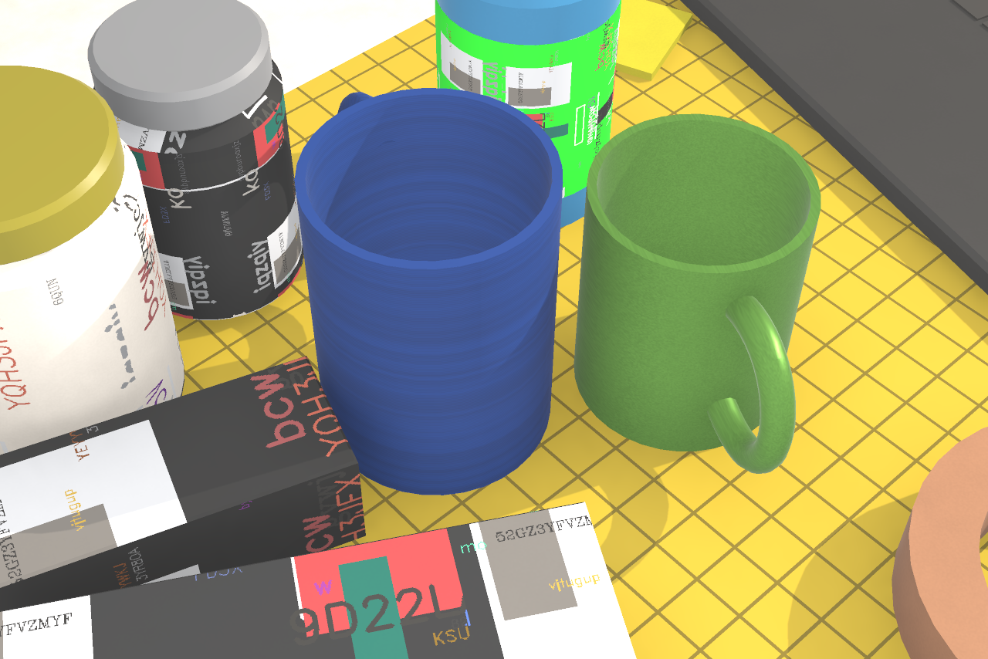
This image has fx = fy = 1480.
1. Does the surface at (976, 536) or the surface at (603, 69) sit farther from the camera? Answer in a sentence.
The surface at (603, 69) is the farther one.
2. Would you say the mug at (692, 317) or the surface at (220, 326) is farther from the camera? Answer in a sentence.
My answer is the surface at (220, 326).
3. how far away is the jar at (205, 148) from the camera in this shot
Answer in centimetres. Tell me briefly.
45.2 cm or so.
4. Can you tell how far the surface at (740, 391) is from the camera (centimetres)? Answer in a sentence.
The camera is 46.1 cm from the surface at (740, 391).
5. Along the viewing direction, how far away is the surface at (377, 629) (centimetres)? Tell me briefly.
About 38.4 cm.
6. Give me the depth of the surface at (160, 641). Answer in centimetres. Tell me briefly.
38.1 cm or so.
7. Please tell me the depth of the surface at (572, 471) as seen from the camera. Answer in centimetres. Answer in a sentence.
That's 47.3 cm.
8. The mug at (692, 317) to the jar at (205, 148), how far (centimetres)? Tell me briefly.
Just about 15.6 cm.
